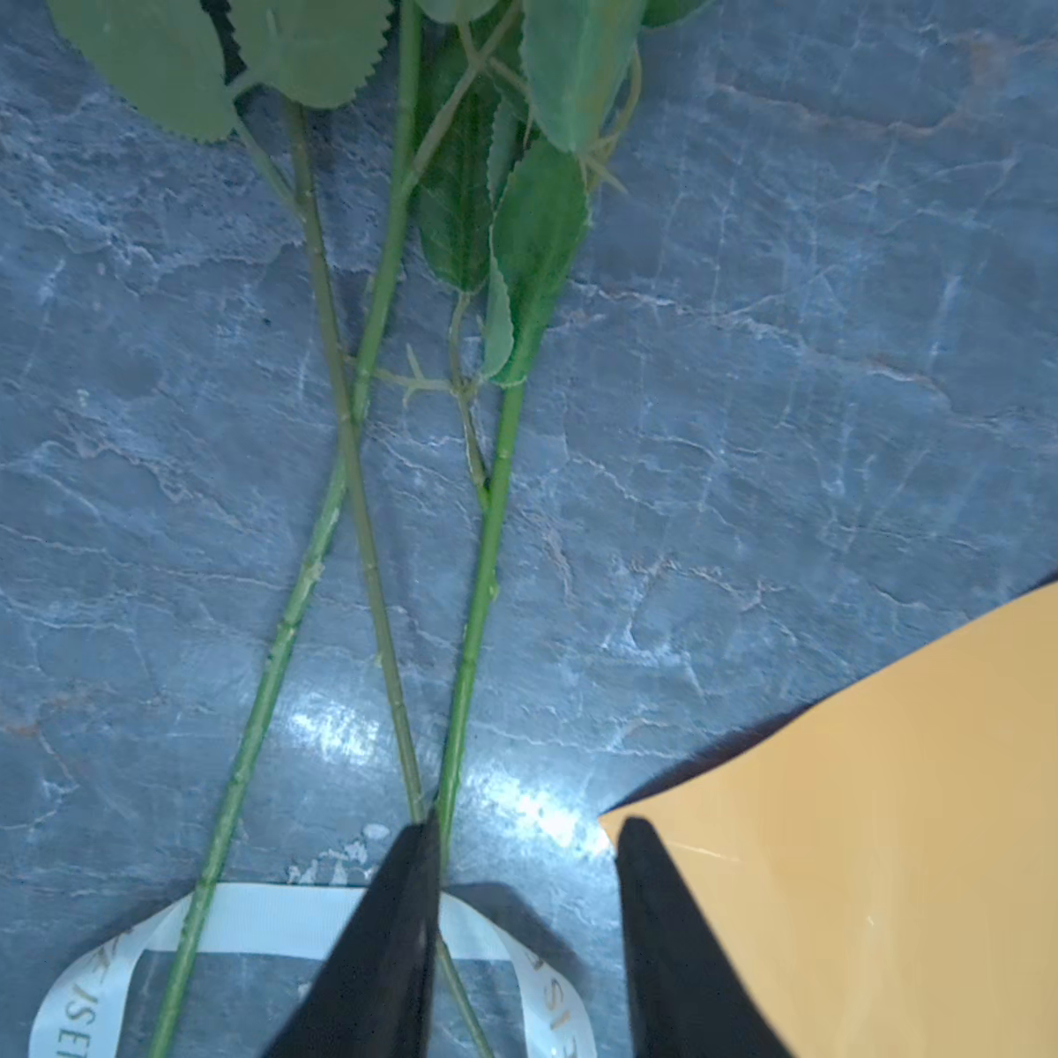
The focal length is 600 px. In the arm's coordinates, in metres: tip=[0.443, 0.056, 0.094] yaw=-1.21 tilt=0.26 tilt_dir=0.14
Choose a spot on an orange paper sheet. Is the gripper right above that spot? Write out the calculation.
Orange paper sheet: pixel (1031, 853)
Spot straight below the gripper: (490, 646)
Gap right in the picture ≈ 0.182 m
Gap up in the picture ≈ -0.075 m
Picture right, in the arm's axes = (cos(yaw), sin(yaw)) = (cos(-1.21), sin(-1.21)) = (0.353, -0.936)
Picture up, in the arm's axes = (-sin(yaw), cos(yaw)) = (0.936, 0.353)
Move = gap right × picture right + gap up × picture up = 0.182 × (0.353, -0.936) + (-0.075) × (0.936, 0.353) = (-0.006, -0.197) m
Target = tip + move = (0.443, 0.056) + (-0.006, -0.197) = (0.437, -0.141) m
Distance to move = √((-0.006)² + (-0.197)²) = 0.197 m
Lined up (within 0.02 m)? 0.197 ≥ 0.02, so no
